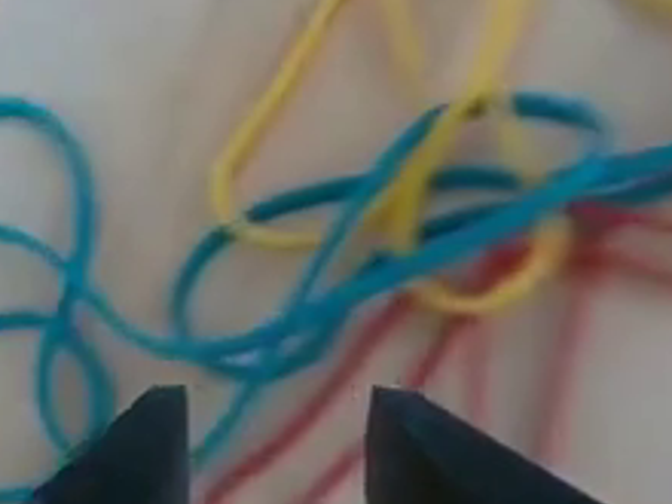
<question>The spot at (248, 142) is how far from the camera in mm?</question>
<answer>168 millimetres.</answer>
<question>What distance is the spot at (44, 157) from the camera at in mm?</question>
<answer>172 millimetres.</answer>
<question>distance camera the spot at (120, 120)
Answer in mm.</question>
<answer>173 millimetres.</answer>
<question>What distance separates the spot at (261, 218) from the camera in mm?</question>
<answer>163 millimetres.</answer>
<question>How far from the camera would you say the spot at (664, 279) is in mm?</question>
<answer>153 millimetres.</answer>
<question>If you stretched a string from the spot at (664, 279) straight to the spot at (261, 218), how long would it be in mm?</question>
<answer>61 millimetres.</answer>
